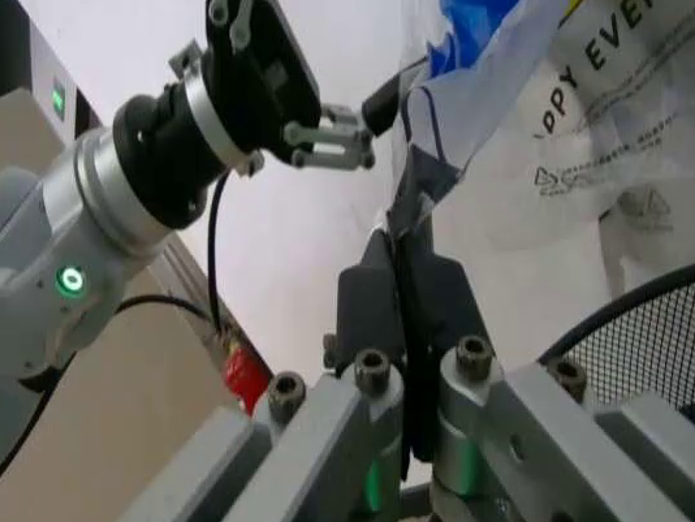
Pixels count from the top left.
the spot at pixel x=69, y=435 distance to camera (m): 1.83
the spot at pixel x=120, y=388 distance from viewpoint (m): 2.00
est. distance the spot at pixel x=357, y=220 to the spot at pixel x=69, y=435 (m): 1.82
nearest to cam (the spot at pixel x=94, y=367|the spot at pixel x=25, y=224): spot at pixel x=25, y=224
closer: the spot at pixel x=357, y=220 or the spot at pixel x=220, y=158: spot at pixel x=220, y=158
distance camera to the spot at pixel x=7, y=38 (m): 3.91
